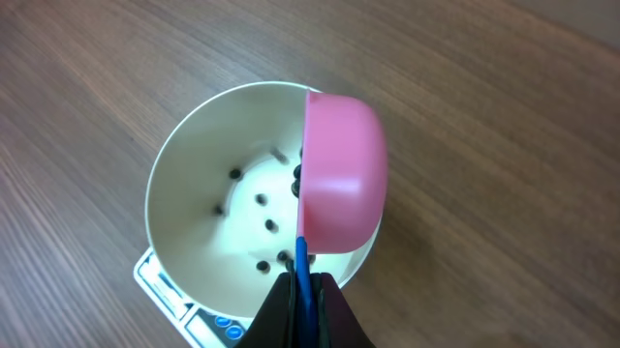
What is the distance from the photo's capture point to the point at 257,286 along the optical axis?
9.47 inches

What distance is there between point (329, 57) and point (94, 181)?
0.305 metres

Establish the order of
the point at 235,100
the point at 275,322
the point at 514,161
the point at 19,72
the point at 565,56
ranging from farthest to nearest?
the point at 19,72, the point at 565,56, the point at 514,161, the point at 235,100, the point at 275,322

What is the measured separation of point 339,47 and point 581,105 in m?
0.246

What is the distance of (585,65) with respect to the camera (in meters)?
0.306

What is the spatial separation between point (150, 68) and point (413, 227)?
1.187ft

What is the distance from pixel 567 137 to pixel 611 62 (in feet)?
0.302

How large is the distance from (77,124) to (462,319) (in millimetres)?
472

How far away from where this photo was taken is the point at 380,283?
0.280m

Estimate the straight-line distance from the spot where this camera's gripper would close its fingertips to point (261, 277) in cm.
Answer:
17.0

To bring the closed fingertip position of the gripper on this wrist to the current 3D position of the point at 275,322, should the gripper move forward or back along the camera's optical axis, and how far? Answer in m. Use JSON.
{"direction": "back", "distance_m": 0.031}

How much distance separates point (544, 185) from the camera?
0.281 metres

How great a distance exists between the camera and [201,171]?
0.870 ft

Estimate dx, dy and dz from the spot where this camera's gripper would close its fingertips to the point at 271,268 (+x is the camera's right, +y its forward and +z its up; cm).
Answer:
(-2.9, 16.4, -4.4)

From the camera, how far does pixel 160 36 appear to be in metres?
0.405

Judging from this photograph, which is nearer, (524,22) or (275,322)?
(275,322)

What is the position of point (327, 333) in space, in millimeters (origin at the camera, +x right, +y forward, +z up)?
(4, 61, -31)

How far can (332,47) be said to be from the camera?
359 millimetres

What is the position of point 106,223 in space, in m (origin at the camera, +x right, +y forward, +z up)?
(-0.219, 0.341, -0.055)

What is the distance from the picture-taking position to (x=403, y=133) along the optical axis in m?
0.316

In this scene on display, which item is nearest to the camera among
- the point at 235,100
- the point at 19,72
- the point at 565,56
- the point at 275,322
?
the point at 275,322

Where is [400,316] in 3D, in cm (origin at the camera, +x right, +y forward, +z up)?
(8.1, 27.0, -12.4)

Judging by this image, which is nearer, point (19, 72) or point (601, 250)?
point (601, 250)

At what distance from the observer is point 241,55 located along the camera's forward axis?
0.376 meters

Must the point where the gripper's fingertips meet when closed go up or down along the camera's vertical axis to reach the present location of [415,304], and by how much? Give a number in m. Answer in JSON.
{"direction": "down", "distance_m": 0.080}

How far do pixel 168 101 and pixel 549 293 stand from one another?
42.7 cm

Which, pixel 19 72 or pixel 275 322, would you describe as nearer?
pixel 275 322
